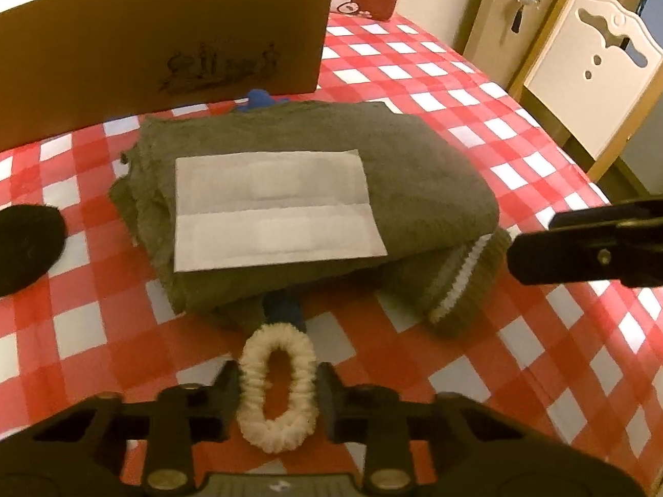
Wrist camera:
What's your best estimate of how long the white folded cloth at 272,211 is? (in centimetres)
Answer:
Around 8.9 cm, longest side.
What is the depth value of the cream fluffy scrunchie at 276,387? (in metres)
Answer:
Depth: 0.165 m.
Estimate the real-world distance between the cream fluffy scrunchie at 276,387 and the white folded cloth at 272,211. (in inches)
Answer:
~3.1 in
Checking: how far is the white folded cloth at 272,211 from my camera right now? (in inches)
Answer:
The white folded cloth at 272,211 sits about 6.6 in away.
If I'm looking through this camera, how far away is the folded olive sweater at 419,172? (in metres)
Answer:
The camera is 0.186 m from the folded olive sweater at 419,172.
